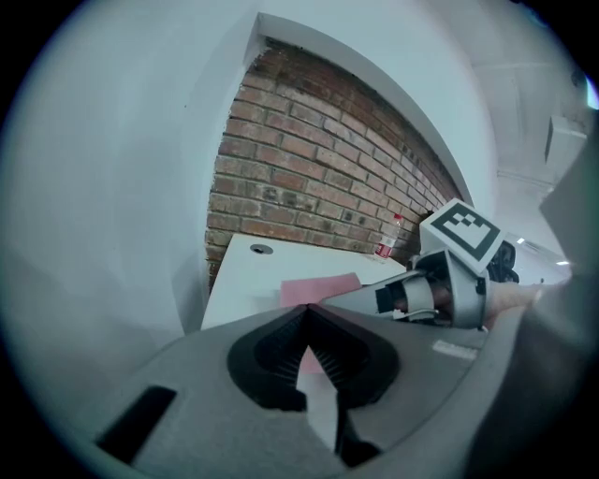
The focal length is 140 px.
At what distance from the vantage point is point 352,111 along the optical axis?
0.416 meters

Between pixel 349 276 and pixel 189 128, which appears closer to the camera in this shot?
pixel 349 276

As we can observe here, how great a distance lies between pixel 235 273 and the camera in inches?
10.61

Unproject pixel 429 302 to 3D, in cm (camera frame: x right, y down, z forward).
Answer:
(9.9, 5.0, 8.4)

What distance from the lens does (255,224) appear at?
0.467 m

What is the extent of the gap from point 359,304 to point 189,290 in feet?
1.599

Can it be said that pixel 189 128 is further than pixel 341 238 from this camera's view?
No

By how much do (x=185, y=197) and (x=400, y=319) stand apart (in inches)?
16.98

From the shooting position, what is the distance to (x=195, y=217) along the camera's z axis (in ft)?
1.134

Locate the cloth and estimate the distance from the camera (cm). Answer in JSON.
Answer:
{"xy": [318, 290], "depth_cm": 15.3}

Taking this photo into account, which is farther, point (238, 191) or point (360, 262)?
point (360, 262)

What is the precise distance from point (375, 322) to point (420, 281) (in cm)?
5.9

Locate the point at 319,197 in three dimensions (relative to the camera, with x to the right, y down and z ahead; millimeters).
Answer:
(59, -149, 503)

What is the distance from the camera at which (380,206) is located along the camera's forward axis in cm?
60.6

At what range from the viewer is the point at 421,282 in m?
0.094

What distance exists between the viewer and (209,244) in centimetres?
44.1

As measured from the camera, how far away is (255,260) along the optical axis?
0.339 m

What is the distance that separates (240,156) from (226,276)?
35.1cm
